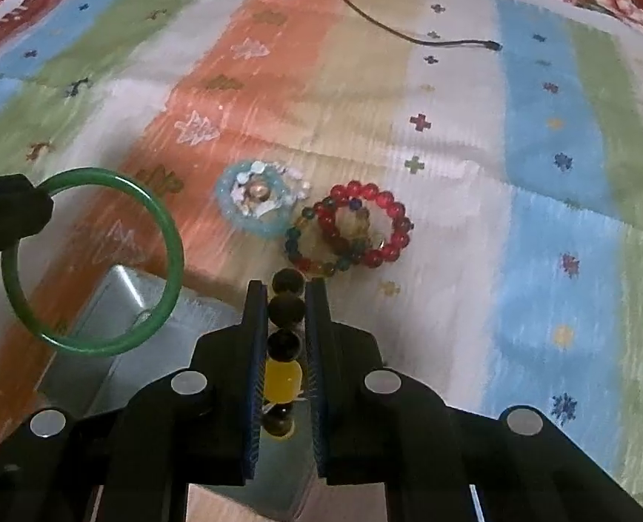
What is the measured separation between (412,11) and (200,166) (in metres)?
0.34

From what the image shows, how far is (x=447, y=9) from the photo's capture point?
0.50 meters

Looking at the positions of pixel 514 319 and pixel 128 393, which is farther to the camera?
pixel 514 319

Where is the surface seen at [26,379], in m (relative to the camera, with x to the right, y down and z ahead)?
(-0.183, 0.083, 0.239)

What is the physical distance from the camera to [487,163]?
36.6cm

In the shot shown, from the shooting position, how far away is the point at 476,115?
1.308 feet

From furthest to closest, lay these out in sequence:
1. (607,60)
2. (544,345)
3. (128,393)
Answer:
1. (607,60)
2. (544,345)
3. (128,393)

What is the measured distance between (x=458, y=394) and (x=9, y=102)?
19.21 inches

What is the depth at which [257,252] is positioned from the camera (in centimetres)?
31.6

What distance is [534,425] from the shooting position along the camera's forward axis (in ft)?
0.24

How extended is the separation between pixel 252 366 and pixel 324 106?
13.29 inches

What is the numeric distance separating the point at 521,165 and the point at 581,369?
0.608ft

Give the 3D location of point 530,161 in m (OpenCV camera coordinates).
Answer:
(0.189, -0.083, 0.373)

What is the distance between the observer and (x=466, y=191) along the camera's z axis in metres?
0.34

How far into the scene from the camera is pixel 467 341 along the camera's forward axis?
288 millimetres

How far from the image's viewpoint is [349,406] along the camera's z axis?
0.08 metres

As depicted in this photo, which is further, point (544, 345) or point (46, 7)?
point (46, 7)
